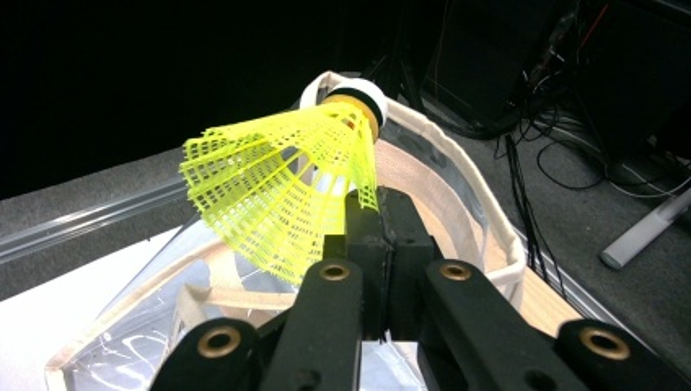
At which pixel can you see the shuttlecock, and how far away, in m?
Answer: <284, 184>, 0.153 m
